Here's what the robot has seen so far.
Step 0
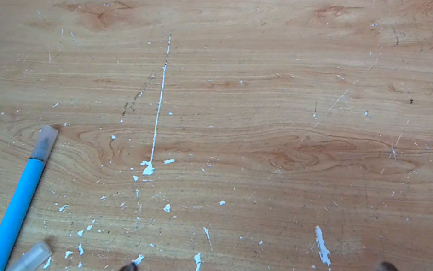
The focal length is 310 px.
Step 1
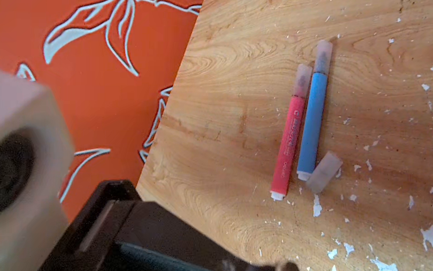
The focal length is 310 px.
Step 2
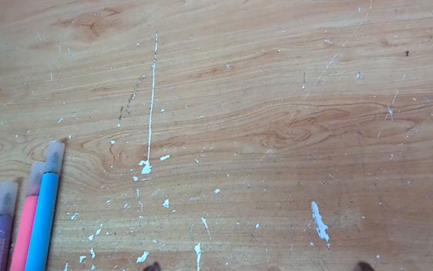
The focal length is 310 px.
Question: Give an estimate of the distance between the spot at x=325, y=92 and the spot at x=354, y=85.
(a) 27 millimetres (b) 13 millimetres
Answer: (a) 27 millimetres

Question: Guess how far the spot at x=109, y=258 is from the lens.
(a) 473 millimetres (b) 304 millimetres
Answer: (b) 304 millimetres

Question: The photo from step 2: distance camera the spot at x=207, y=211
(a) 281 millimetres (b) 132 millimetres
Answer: (a) 281 millimetres

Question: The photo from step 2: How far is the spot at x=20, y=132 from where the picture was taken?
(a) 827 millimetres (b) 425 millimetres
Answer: (b) 425 millimetres

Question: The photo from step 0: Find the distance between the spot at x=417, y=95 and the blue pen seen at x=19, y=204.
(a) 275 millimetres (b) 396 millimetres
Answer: (b) 396 millimetres

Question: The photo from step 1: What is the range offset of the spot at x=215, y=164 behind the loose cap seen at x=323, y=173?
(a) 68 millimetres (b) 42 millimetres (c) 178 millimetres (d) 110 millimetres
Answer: (c) 178 millimetres

